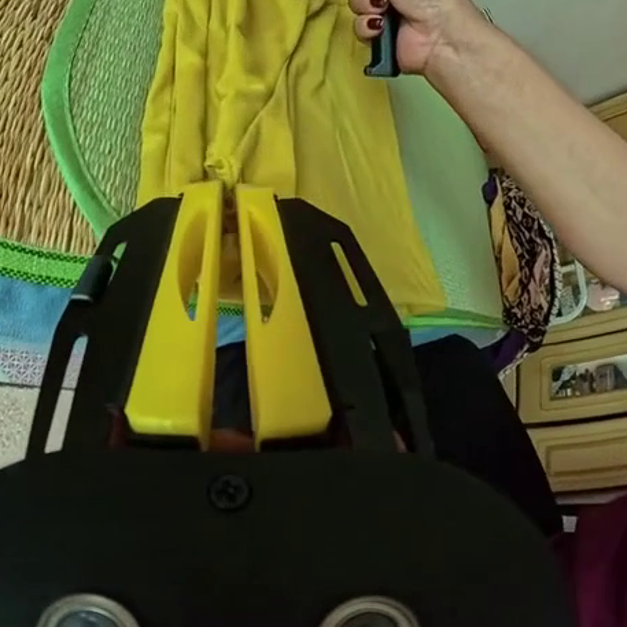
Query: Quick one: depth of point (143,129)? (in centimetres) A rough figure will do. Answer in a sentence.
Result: Point (143,129) appears at a camera distance of 22 cm.
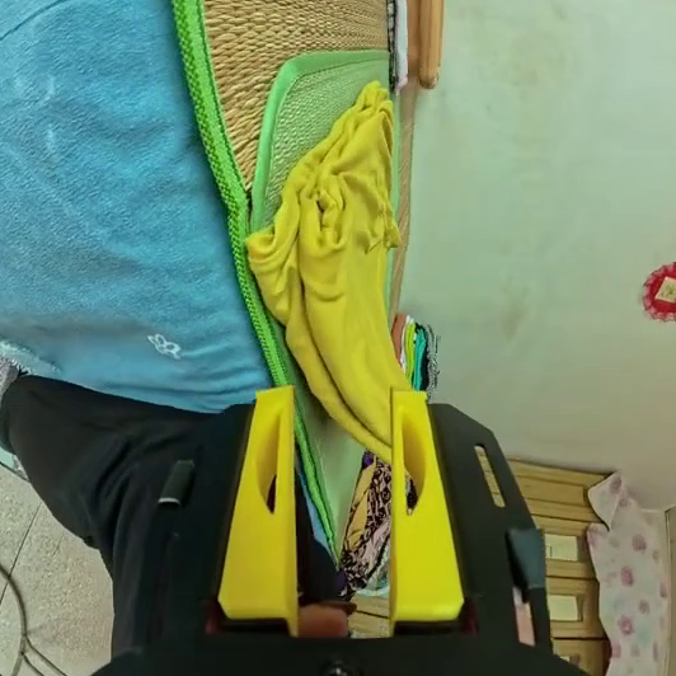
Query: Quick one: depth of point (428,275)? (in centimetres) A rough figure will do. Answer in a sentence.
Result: Point (428,275) appears at a camera distance of 158 cm.
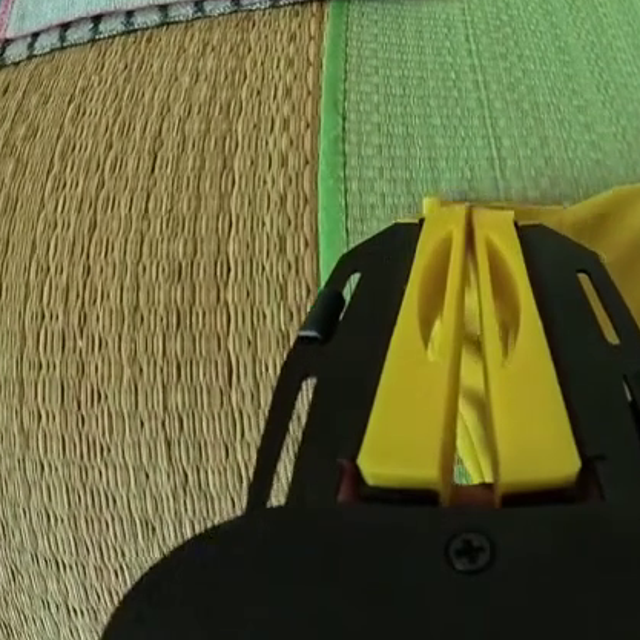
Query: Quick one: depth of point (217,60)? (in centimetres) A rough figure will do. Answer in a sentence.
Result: Point (217,60) appears at a camera distance of 29 cm.
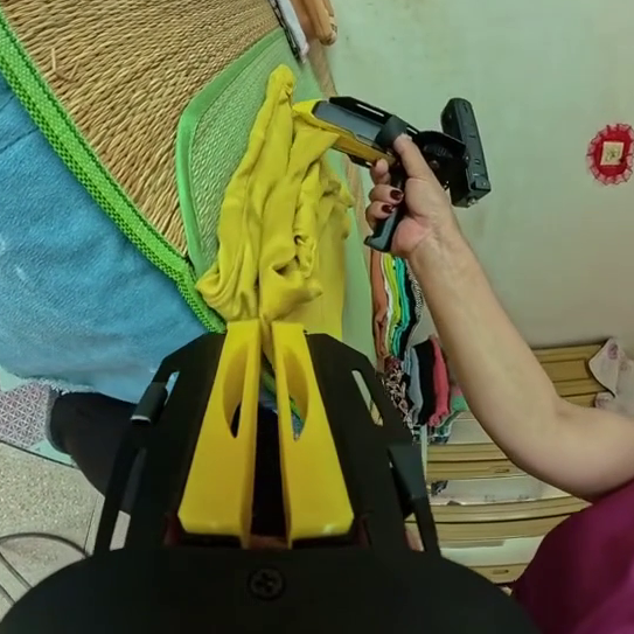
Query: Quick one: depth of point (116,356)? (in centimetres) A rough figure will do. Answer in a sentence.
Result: Point (116,356) appears at a camera distance of 25 cm.
